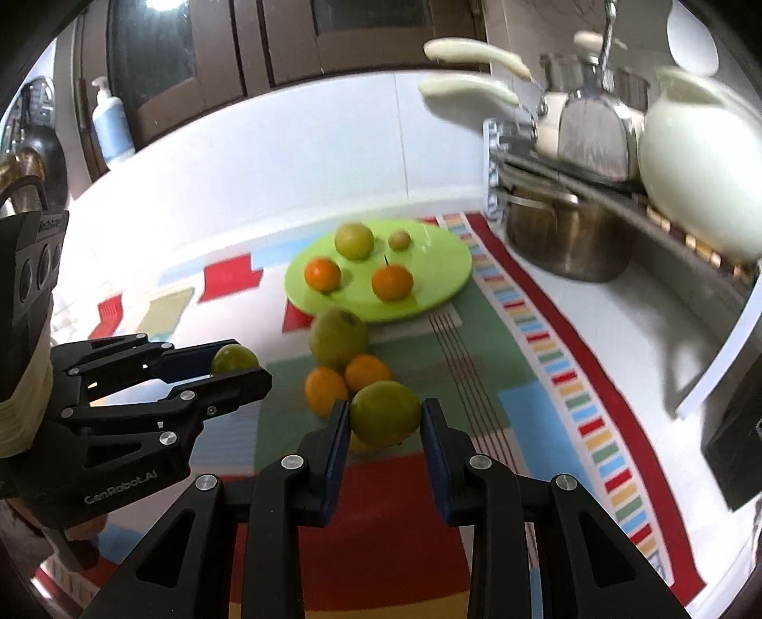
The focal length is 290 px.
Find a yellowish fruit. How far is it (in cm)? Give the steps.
Position in the image: (385, 411)
Edges: (355, 433), (413, 393)
Apparent size = sqrt((413 - 355)^2 + (433 - 393)^2) = 70 px
True size: about 2.8 cm
Distance = focal length * true size / apparent size = 290 * 2.8 / 70 = 11.6 cm
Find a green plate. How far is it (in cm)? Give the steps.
Position in the image: (437, 258)
Edges: (284, 282), (471, 261)
Apparent size = sqrt((471 - 284)^2 + (282 - 261)^2) = 188 px
True size: about 21.6 cm
Distance = focal length * true size / apparent size = 290 * 21.6 / 188 = 33.3 cm
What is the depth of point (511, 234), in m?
0.349
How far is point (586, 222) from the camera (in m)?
0.246
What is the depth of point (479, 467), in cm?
7.2
